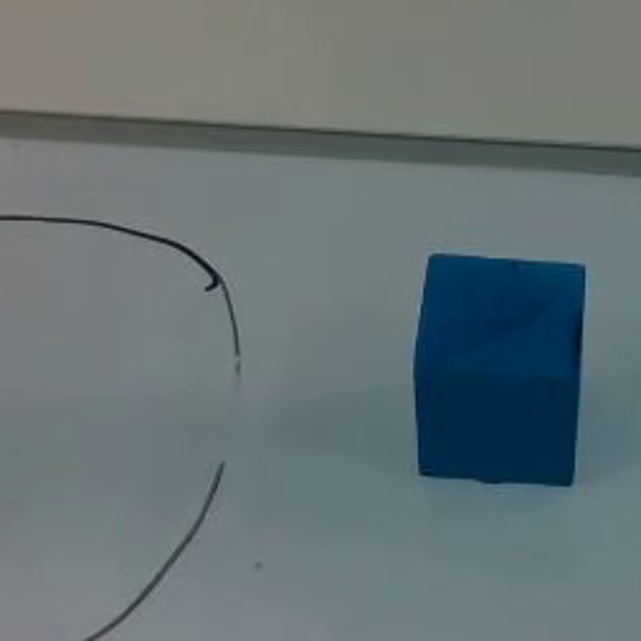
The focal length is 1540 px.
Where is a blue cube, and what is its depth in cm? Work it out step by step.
Pixel: (497, 368)
Edge pixels: (490, 483), (504, 260)
Apparent size = sqrt((504 - 490)**2 + (483 - 260)**2) = 223 px
Actual size ~ 6.8 cm
Distance = focal length * actual size / apparent size = 1540 * 6.8 / 223 = 47.0 cm
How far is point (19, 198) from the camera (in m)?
0.566
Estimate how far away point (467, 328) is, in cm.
45.2
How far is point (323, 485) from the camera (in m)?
0.477
